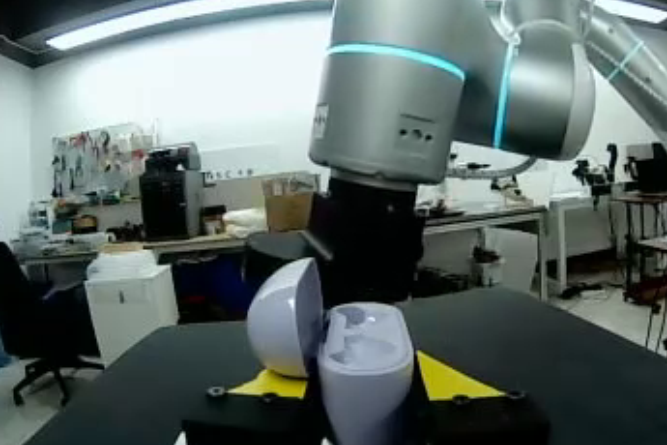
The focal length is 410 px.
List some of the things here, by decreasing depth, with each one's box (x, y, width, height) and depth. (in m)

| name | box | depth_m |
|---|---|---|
| black coffee machine | [139, 143, 64, 97] | 2.524 |
| cardboard box | [265, 192, 48, 40] | 2.479 |
| white storage bin | [85, 265, 93, 99] | 1.859 |

